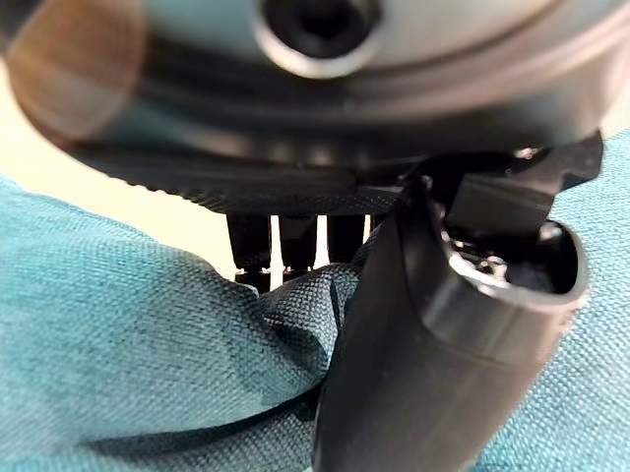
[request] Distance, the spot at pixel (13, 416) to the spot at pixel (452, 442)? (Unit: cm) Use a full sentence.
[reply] The estimated distance from the spot at pixel (452, 442) to the spot at pixel (13, 416) is 10.0 cm.
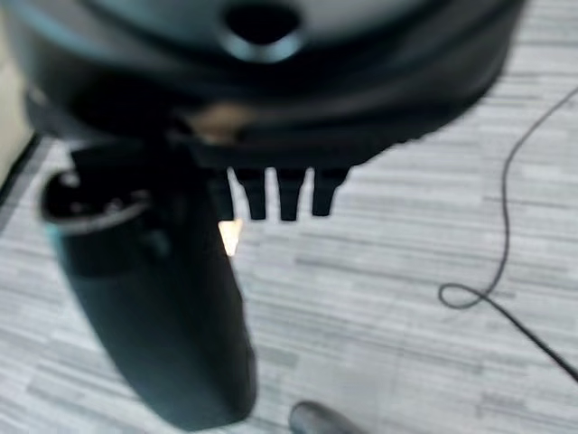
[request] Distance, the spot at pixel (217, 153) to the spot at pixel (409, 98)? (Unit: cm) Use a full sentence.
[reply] The estimated distance from the spot at pixel (409, 98) to the spot at pixel (217, 153) is 4.7 cm.
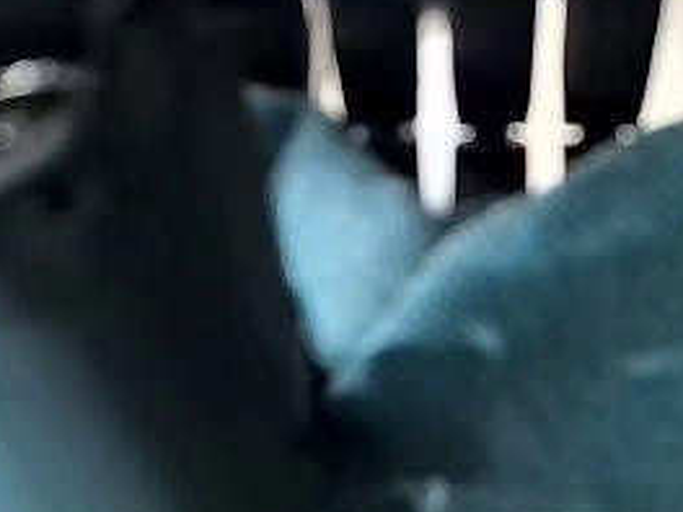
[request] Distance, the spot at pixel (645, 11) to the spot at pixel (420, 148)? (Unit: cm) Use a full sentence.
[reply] The estimated distance from the spot at pixel (420, 148) to the spot at pixel (645, 11) is 4.9 cm.
